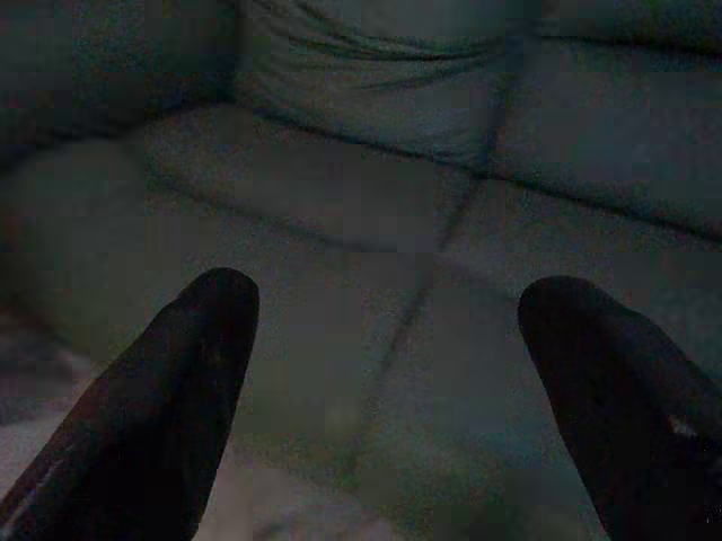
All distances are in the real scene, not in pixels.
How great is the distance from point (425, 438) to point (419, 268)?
0.208 meters

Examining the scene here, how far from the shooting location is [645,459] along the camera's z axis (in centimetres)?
6.3

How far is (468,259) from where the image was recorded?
57.4 centimetres

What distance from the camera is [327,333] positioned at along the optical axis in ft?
1.572

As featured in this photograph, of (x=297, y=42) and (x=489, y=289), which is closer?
(x=489, y=289)

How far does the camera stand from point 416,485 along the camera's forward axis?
41.9 centimetres

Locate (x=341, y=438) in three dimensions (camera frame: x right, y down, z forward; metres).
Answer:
(-0.023, 0.160, 0.431)

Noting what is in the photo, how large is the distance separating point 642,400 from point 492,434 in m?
0.381

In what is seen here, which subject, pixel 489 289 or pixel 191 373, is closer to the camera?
pixel 191 373

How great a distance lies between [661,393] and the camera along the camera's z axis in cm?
6.1

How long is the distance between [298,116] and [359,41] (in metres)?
0.167

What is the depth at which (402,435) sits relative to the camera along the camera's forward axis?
42.3cm

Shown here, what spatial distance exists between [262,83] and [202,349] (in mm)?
844

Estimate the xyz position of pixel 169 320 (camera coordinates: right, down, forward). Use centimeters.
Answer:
(-3.2, 0.8, 7.4)

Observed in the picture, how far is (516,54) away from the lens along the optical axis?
2.341 feet

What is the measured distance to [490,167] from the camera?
0.757m

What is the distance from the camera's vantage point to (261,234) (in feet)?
1.946

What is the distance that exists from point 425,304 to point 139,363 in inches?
18.10

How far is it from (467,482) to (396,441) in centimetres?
7.1

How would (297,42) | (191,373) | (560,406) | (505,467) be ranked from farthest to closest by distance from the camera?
(297,42), (505,467), (560,406), (191,373)

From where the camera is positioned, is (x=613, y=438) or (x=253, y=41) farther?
(x=253, y=41)

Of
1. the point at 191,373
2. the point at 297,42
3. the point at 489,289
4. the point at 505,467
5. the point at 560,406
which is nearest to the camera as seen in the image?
the point at 191,373

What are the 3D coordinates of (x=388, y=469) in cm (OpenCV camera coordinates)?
(2.2, 18.6, 42.5)
